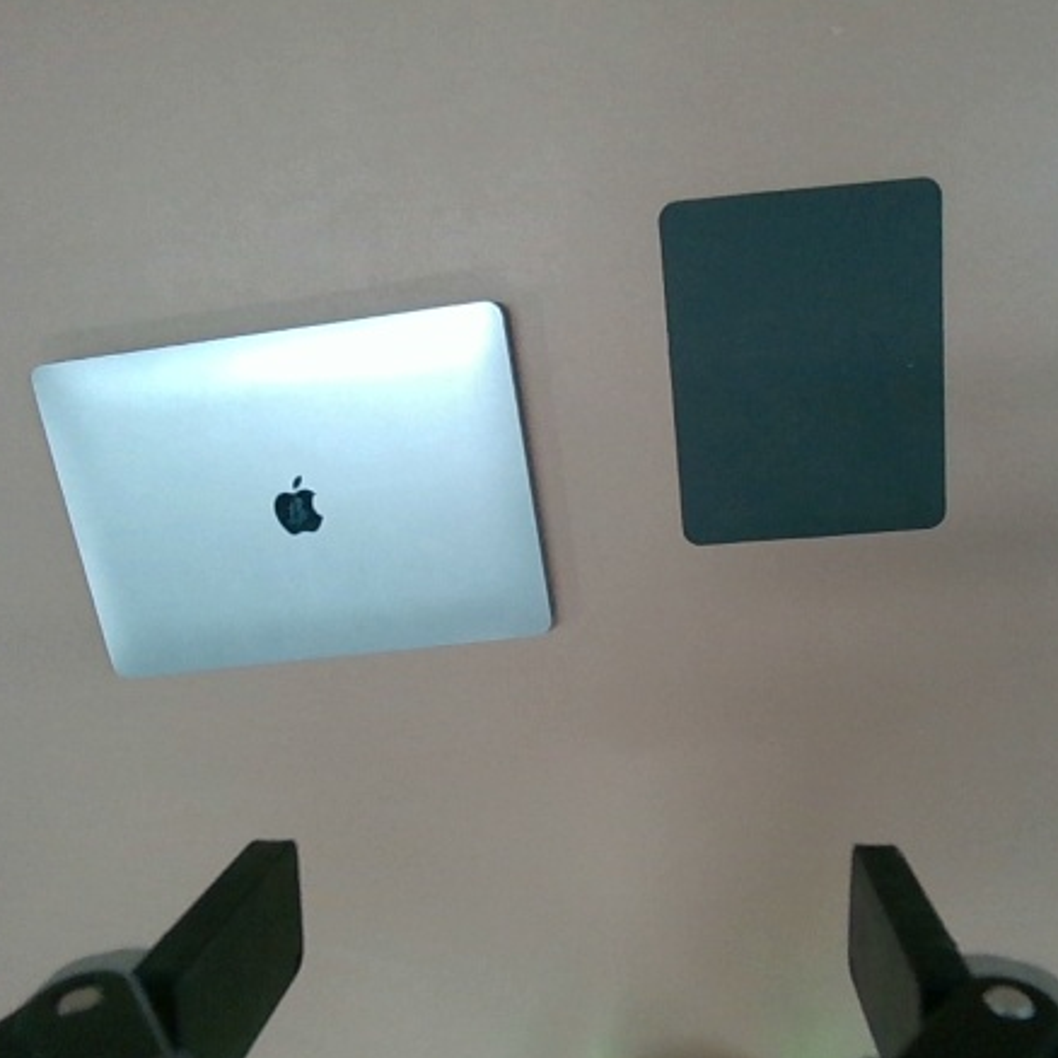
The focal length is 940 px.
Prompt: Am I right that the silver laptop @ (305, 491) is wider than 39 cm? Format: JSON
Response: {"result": false}

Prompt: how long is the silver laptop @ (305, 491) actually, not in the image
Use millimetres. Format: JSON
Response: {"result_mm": 308}

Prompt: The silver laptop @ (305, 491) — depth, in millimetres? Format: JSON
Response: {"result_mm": 594}

